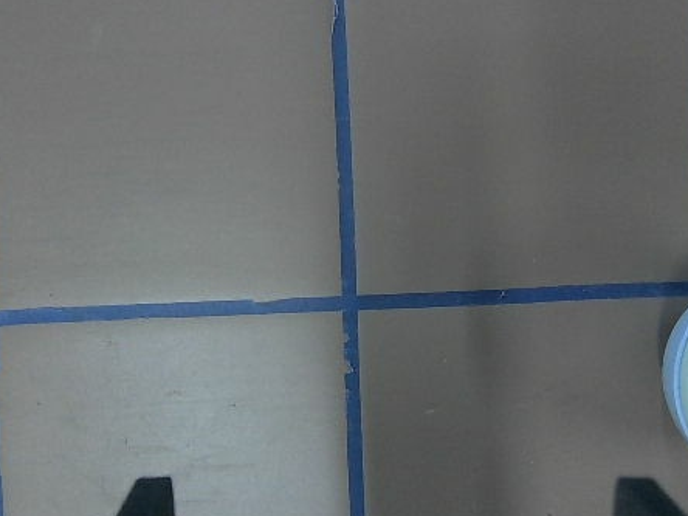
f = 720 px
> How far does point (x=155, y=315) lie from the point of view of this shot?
It's roughly 47.6 cm from the lens.
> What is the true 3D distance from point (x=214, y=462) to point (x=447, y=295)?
Just about 19.2 cm.
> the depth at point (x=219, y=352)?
Point (x=219, y=352) sits about 47.7 cm away.
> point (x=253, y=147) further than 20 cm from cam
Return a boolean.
true
